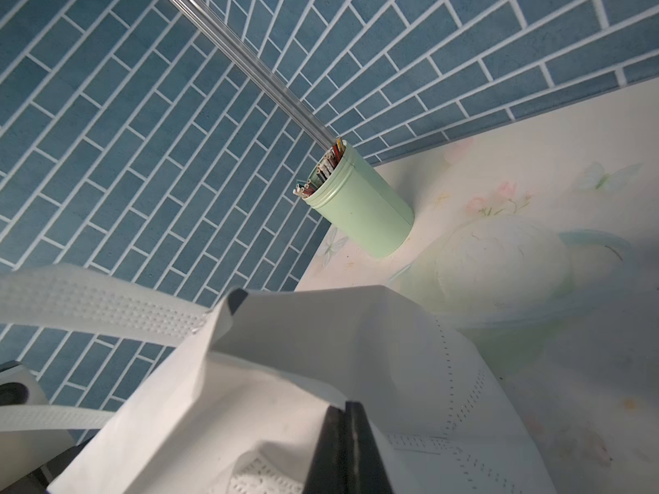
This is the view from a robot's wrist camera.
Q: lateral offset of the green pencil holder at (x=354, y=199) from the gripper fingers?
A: Right 0.021 m.
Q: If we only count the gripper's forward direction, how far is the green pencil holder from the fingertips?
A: Approximately 0.339 m.
